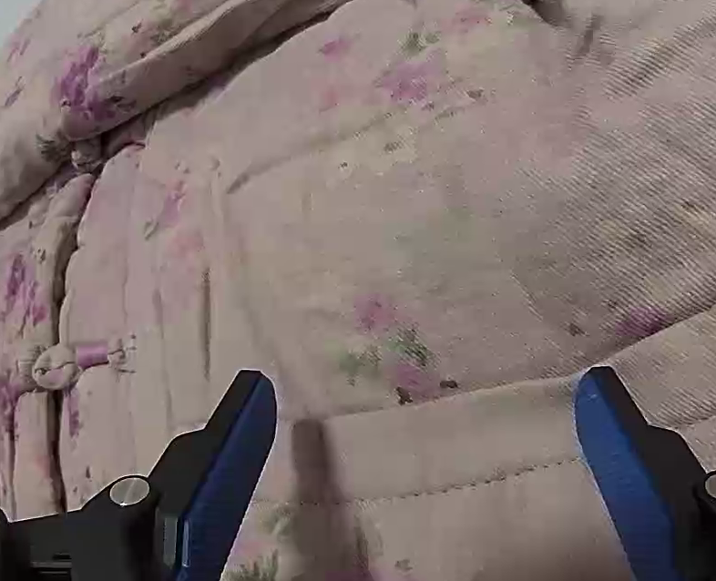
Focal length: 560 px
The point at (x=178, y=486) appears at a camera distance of 0.08 metres.
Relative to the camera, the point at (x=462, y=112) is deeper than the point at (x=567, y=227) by 0.02 metres.
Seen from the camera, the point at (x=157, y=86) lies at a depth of 0.22 metres.
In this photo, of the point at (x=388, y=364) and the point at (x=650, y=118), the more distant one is the point at (x=388, y=364).
